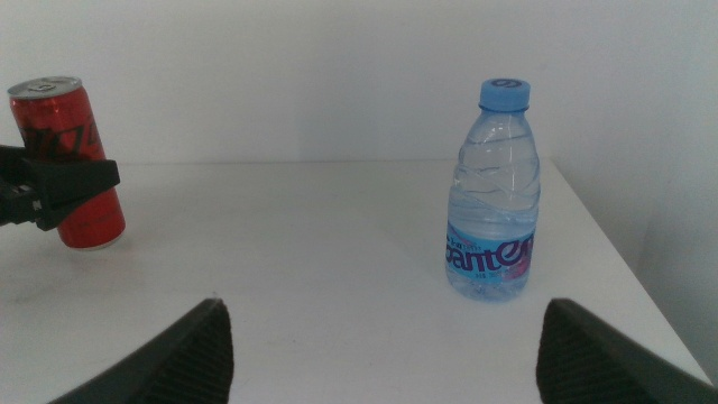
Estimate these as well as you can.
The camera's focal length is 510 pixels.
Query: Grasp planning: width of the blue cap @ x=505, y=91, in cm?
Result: 3.1 cm
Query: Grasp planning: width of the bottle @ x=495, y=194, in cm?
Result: 6.1 cm
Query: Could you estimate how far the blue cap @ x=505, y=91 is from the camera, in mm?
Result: 334 mm
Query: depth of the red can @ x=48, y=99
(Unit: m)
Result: 0.401 m
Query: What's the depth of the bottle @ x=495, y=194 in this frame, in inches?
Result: 14.2 in
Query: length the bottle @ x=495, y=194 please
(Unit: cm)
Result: 16.6 cm
